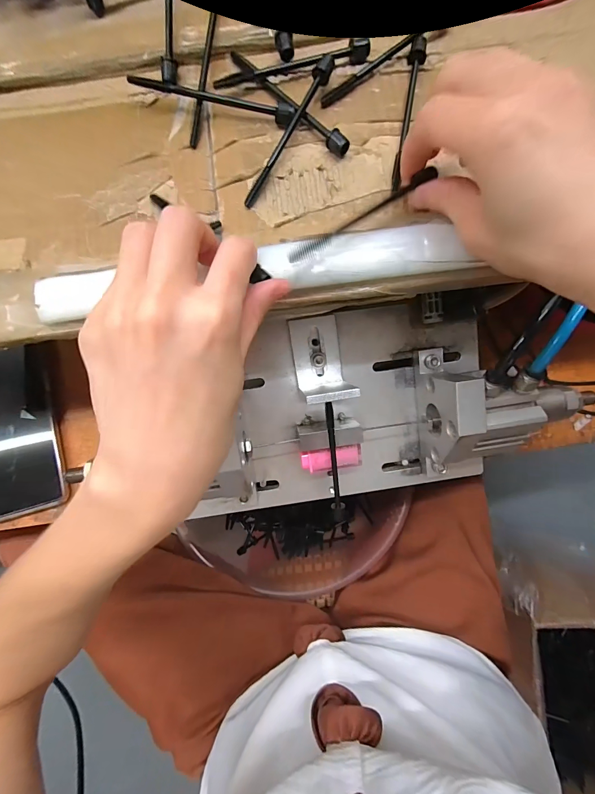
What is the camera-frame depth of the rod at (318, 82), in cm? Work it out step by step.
Edge pixels: (331, 55), (250, 209)
Actual span across the line of sight ≈ 10.4 cm
Span in the image = sqrt((331 - 250)^2 + (209 - 55)^2) = 174 px
Focal length ≈ 340 px
Distance = focal length * actual span / span in the image = 340 * 10.4 / 174 = 20.3 cm
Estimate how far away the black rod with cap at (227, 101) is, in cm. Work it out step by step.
Edge pixels: (129, 76), (290, 121)
Actual span across the line of sight ≈ 10.4 cm
Span in the image = sqrt((290 - 129)^2 + (121 - 76)^2) = 167 px
Distance = focal length * actual span / span in the image = 340 * 10.4 / 167 = 21.2 cm
